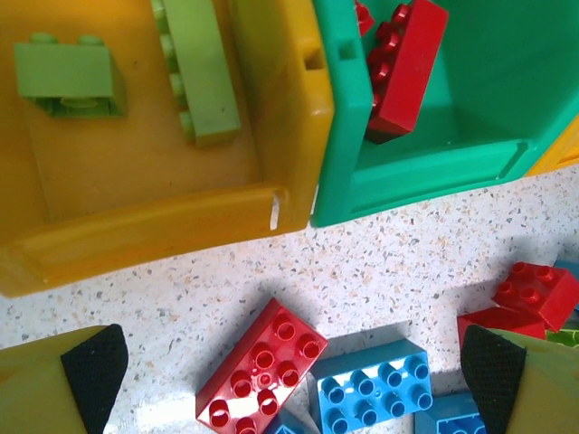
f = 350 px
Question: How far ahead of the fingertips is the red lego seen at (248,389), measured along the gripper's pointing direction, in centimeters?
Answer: 4.0 cm

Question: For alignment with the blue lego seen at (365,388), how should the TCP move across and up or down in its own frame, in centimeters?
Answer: 3.6 cm to the right and 8.5 cm down

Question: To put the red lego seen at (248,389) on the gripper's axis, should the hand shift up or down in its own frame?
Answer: down

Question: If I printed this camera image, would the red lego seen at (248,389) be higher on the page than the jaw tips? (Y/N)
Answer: N

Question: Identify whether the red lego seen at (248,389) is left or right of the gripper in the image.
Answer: left

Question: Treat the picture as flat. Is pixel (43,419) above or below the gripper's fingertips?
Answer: below

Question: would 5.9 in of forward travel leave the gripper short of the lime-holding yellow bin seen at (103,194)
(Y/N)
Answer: N

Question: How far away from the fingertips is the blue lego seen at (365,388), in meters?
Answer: 0.106 m

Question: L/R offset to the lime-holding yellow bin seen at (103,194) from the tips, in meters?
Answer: 0.088 m to the left

